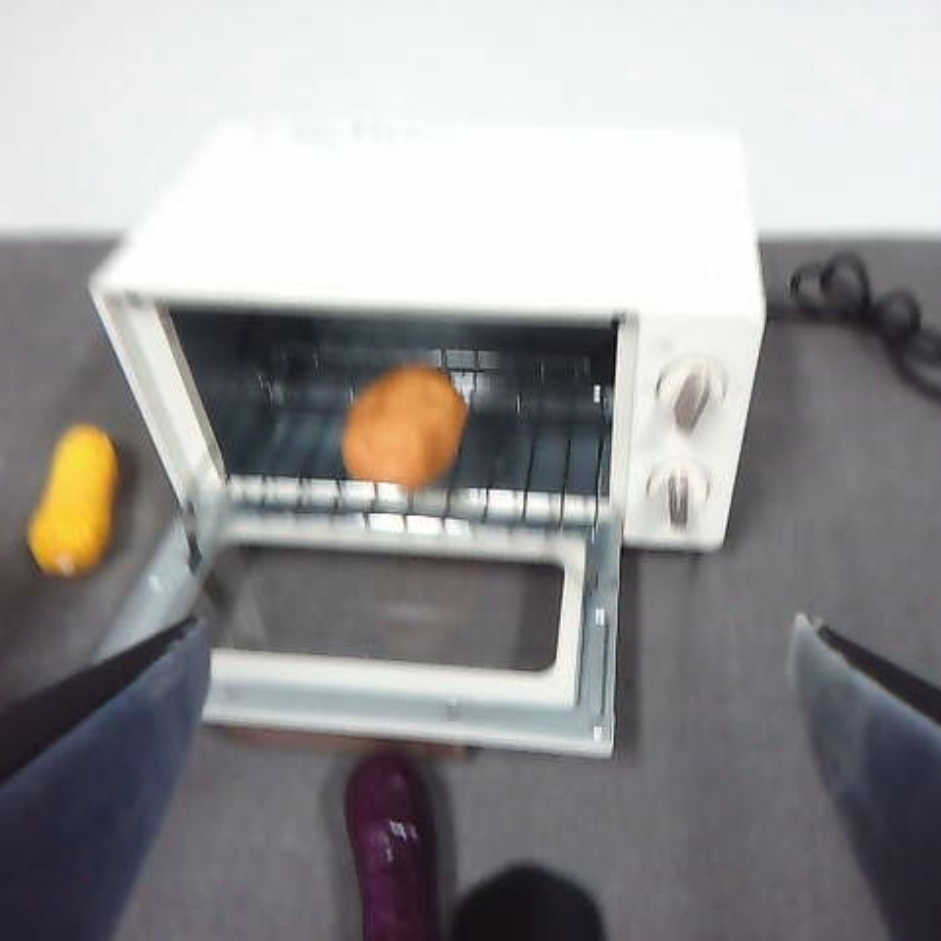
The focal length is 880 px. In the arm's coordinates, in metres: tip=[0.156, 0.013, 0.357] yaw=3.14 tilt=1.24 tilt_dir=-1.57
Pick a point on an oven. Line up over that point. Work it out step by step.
Oven: pixel (444, 218)
Going straight down, the gripper lands: below the picture
Gap right in the picture ≈ -0.042 m
Gap up in the picture ≈ 0.415 m
Picture right, in the arm's axes = (cos(yaw), sin(yaw)) = (cos(3.14), sin(3.14)) = (-1.000, 0.002)
Picture up, in the arm's axes = (-sin(yaw), cos(yaw)) = (-0.002, -1.000)
Move = gap right × picture right + gap up × picture up = -0.042 × (-1.000, 0.002) + 0.415 × (-0.002, -1.000) = (0.041, -0.415) m
Target = tip + move = (0.156, 0.013) + (0.041, -0.415) = (0.197, -0.402) m
Distance to move = √(0.041² + (-0.415)²) = 0.417 m
Lined up before moving (within 0.02 m)? 0.417 ≥ 0.02, so no
